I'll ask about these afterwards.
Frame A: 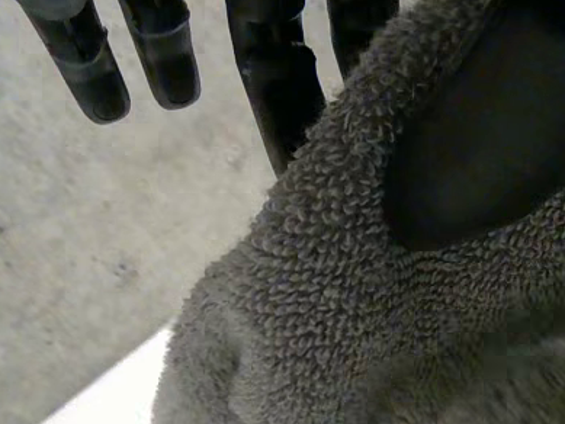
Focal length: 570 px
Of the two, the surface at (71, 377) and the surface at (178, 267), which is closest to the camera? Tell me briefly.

The surface at (71, 377) is in front.

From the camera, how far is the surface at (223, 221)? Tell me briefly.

Roughly 701 millimeters.

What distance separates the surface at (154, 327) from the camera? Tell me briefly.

That's 615 millimeters.

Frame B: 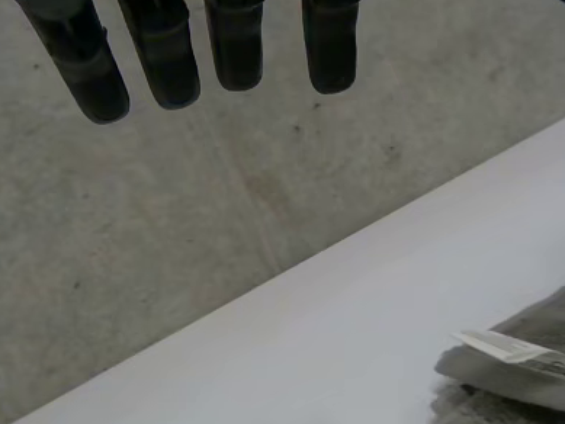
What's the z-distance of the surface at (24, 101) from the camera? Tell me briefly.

620 millimeters from the camera.

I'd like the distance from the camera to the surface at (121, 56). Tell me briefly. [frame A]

I'd estimate 675 millimeters.

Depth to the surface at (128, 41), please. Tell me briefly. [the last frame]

I'd estimate 649 millimeters.

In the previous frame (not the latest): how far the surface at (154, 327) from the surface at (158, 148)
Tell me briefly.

Roughly 203 millimeters.

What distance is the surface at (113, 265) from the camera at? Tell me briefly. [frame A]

Close to 609 millimeters.

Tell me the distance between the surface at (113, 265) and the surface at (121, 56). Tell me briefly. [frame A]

Just about 237 millimeters.

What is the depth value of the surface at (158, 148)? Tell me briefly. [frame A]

About 675 millimeters.

